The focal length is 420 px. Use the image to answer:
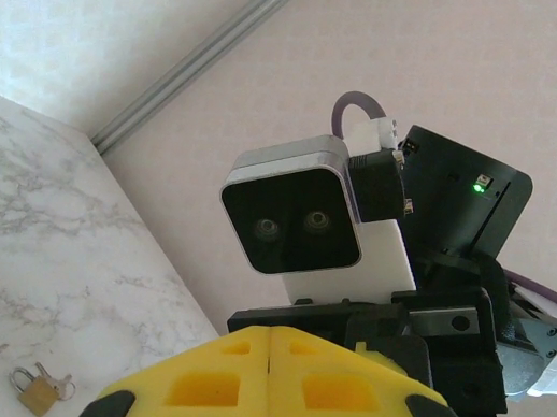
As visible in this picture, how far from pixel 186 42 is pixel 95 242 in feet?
1.40

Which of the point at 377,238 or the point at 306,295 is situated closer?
the point at 377,238

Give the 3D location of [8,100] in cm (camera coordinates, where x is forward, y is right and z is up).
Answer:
(62.9, -41.4, 16.6)

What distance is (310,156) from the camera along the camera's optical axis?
13.4cm

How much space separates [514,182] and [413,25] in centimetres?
66.4

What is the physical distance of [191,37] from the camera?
2.582 feet

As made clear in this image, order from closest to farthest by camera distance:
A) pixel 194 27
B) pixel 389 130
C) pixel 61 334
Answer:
pixel 389 130
pixel 61 334
pixel 194 27

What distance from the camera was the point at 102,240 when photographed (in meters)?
0.60

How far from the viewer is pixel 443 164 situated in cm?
20.4

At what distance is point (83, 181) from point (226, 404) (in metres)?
0.68

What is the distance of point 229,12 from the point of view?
0.80 meters

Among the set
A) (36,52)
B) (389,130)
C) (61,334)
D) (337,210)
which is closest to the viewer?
(337,210)

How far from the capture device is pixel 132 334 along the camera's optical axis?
0.51 metres

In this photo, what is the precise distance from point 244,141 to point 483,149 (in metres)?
0.43

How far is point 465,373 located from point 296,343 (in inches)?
3.87

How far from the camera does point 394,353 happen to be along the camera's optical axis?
130 mm

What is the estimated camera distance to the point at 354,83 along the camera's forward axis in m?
0.79

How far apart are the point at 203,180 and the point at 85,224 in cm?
27.8

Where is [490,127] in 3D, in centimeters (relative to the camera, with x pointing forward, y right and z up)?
(73.8, 36.7, 14.0)

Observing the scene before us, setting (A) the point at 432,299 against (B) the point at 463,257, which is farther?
(B) the point at 463,257

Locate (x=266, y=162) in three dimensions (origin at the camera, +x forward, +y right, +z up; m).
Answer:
(0.140, -0.004, 0.015)

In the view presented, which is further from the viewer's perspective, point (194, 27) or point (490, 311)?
point (194, 27)

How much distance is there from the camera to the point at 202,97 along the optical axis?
840 millimetres
